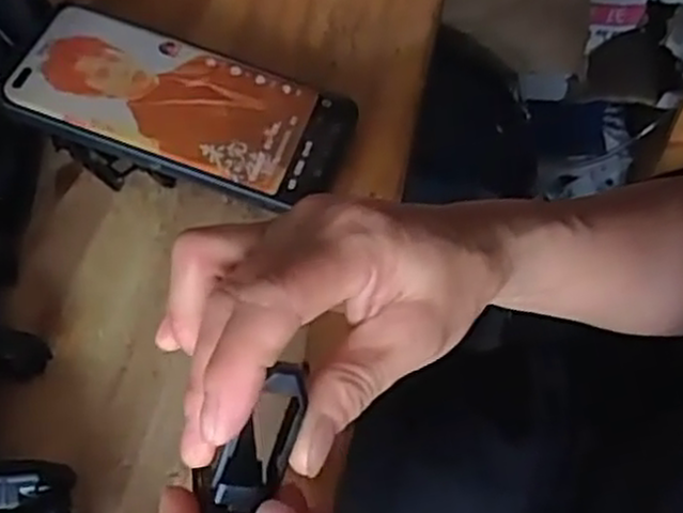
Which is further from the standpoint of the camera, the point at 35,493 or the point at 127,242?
the point at 127,242

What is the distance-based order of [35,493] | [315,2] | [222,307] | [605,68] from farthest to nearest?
[605,68]
[315,2]
[35,493]
[222,307]

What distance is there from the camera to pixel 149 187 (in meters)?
0.410

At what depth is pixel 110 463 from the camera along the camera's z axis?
0.329m

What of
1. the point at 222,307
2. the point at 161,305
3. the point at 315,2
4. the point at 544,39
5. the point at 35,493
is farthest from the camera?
the point at 544,39

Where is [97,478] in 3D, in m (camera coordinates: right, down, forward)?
(-0.097, 0.088, 0.325)

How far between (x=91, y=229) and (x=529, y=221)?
8.27 inches

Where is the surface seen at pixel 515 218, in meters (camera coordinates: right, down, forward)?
(0.066, -0.014, 0.309)

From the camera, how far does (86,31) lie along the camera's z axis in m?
0.418

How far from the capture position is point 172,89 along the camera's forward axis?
40.9cm

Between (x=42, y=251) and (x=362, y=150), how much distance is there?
163 mm

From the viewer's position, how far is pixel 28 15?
0.432m

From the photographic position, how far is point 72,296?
0.376 metres

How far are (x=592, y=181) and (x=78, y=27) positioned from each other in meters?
1.002

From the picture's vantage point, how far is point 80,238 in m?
0.394

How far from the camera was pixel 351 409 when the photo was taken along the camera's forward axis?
0.830ft

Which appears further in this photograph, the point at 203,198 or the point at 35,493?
the point at 203,198

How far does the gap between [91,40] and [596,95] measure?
0.779m

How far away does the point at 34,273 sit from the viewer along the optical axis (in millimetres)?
381

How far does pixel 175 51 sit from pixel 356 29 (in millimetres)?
117

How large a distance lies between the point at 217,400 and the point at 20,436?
152mm

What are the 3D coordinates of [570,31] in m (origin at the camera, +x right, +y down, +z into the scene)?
(0.210, -0.206, 0.751)
